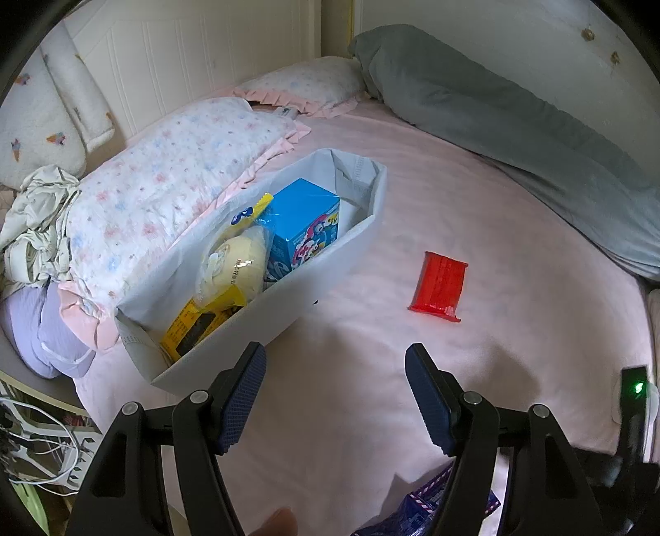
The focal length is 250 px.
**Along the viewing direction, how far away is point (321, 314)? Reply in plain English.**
Point (321, 314) is at a depth of 11.4 inches.

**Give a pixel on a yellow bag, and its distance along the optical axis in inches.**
(233, 264), 7.3 inches

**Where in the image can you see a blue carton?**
(307, 225)

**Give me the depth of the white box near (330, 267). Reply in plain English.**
Measured from the camera, the white box near (330, 267) is 9.3 inches away.

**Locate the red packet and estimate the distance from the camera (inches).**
(439, 286), 11.9 inches

